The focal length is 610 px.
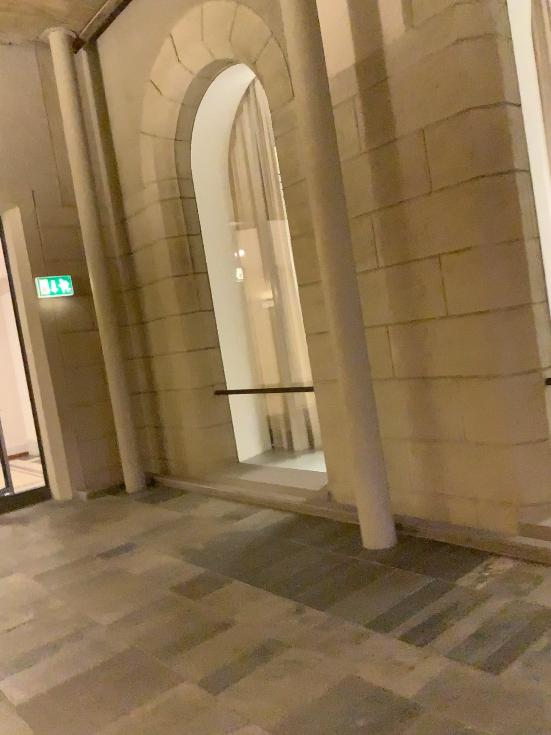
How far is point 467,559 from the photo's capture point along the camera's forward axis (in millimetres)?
3453

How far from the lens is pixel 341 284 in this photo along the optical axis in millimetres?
3738

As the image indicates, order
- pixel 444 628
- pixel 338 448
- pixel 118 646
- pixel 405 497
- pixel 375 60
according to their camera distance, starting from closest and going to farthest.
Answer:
pixel 444 628, pixel 118 646, pixel 375 60, pixel 405 497, pixel 338 448

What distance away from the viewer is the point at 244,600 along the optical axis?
3.35m

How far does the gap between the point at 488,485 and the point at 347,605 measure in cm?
129

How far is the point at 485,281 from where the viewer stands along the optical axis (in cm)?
365

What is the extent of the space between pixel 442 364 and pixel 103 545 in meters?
2.86

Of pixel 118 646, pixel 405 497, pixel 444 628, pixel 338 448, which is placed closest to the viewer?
pixel 444 628

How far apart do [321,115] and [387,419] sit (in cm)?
209

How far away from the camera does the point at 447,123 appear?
3660 millimetres

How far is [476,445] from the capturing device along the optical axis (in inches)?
151

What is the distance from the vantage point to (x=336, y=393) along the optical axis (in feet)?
15.2

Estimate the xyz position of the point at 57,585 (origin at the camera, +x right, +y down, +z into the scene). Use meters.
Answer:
(-1.42, 1.49, 4.02)

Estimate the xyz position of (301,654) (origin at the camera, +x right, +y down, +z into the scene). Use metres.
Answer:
(0.12, 1.31, 2.72)

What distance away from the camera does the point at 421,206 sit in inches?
153

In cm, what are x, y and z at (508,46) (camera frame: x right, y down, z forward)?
(134, -180, 351)

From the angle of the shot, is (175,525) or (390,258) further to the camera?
(175,525)

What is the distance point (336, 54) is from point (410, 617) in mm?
3518

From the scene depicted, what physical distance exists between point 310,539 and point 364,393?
114 centimetres

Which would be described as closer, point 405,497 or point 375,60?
point 375,60

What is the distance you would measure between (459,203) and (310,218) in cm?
119

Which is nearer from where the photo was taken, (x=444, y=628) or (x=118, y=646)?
(x=444, y=628)

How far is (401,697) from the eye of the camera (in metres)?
2.32
